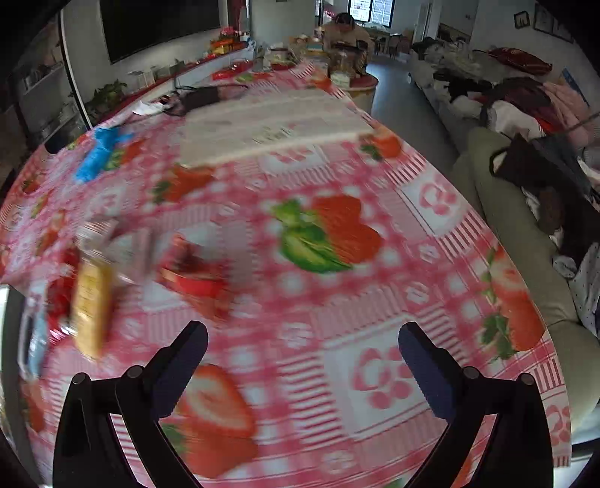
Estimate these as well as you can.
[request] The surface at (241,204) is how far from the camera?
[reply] around 20.5 centimeters
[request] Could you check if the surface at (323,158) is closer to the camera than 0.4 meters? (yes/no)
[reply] yes
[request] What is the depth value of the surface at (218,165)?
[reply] around 23.4 centimeters
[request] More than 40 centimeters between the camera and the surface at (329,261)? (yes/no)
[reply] no
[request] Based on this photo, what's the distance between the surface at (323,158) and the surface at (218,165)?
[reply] around 11.9 centimeters
